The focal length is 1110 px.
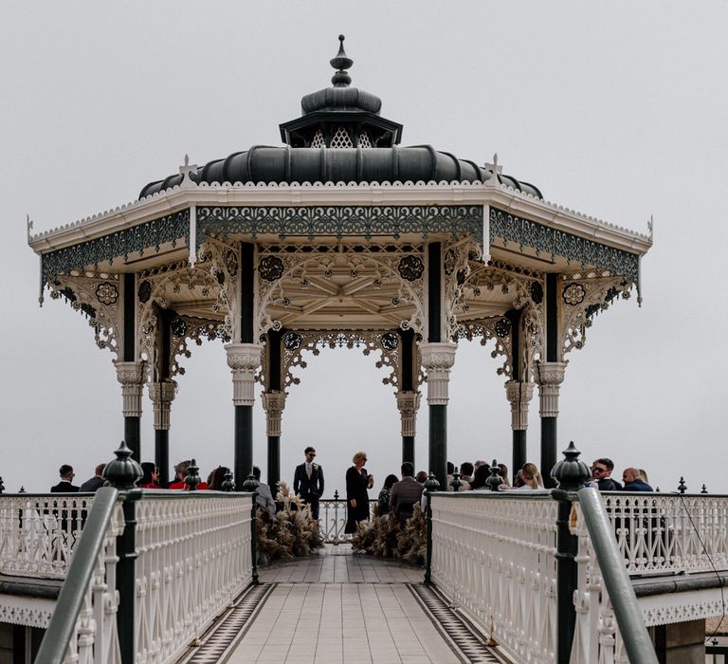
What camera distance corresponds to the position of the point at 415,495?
14227 millimetres

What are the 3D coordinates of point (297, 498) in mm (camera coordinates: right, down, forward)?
(-951, 2368, 15742)

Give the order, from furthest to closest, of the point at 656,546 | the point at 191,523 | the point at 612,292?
1. the point at 612,292
2. the point at 656,546
3. the point at 191,523

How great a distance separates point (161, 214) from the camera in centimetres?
1348

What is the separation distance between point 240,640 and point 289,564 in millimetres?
6378

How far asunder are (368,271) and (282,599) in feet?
19.9

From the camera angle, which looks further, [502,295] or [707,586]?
[502,295]

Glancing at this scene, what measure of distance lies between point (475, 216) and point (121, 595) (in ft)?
27.3

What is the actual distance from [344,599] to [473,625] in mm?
1982

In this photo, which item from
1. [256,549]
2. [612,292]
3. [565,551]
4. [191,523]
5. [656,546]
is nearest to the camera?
[565,551]

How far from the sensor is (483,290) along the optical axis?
55.8 ft

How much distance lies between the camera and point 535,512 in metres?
6.41

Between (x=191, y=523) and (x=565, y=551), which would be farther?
(x=191, y=523)

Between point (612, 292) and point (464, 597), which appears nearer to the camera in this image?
point (464, 597)

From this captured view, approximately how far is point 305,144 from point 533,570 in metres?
11.1

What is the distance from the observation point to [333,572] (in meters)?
13.2

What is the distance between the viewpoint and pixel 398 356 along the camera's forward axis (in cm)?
2036

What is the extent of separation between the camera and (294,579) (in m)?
12.4

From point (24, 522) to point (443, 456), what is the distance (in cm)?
559

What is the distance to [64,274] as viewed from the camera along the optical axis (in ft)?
51.6

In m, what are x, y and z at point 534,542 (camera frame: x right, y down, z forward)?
(1.00, 1.23, 6.50)

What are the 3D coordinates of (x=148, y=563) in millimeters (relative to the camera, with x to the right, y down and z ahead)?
(-1159, 1246, 5945)

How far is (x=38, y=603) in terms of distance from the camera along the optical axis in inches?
374
